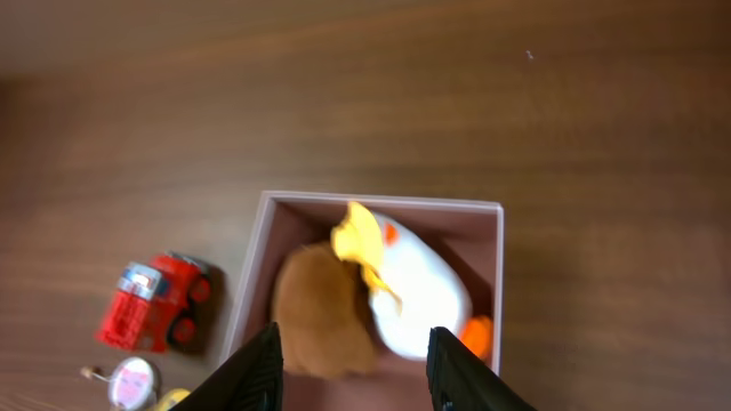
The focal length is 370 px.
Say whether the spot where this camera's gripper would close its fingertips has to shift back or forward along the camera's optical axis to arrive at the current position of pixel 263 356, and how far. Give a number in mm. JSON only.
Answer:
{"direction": "back", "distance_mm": 20}

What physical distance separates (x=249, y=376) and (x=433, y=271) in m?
0.229

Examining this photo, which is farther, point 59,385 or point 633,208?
point 59,385

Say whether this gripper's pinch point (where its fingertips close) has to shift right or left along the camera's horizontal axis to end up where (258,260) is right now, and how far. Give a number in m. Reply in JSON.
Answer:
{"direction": "left", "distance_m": 0.085}

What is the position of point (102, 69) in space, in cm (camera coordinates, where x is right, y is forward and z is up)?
(-42.6, 60.1, 22.1)

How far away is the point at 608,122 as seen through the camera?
0.346 metres

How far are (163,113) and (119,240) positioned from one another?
185mm

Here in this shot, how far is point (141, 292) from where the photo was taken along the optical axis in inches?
13.48

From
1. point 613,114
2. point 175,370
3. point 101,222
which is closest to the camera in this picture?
point 613,114

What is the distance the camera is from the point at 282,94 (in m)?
0.472

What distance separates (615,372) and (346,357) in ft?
0.671

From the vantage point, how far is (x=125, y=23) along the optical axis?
1.816 feet

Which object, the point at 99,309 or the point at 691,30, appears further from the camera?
the point at 99,309

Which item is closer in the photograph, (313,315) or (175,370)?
(313,315)

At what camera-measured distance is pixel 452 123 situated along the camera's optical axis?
39.0cm

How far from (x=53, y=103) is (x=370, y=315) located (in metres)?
0.647

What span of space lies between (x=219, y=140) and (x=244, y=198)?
9.6 cm

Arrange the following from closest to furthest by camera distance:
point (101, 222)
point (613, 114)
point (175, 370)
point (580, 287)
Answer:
point (580, 287)
point (613, 114)
point (175, 370)
point (101, 222)

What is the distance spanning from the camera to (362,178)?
1.302 feet

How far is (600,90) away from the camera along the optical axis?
0.359 meters

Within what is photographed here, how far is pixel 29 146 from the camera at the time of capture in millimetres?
581

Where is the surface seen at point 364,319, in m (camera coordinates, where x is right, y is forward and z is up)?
(0.002, 0.309, -0.096)

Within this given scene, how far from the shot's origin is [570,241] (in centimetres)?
31.9

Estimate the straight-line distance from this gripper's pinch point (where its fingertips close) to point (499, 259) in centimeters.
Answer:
17.5

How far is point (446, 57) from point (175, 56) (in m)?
0.408

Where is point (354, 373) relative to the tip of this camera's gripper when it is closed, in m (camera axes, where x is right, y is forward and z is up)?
(-0.006, 0.233, -0.116)

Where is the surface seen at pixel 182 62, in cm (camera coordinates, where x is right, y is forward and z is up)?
(-26.9, 54.9, 21.2)
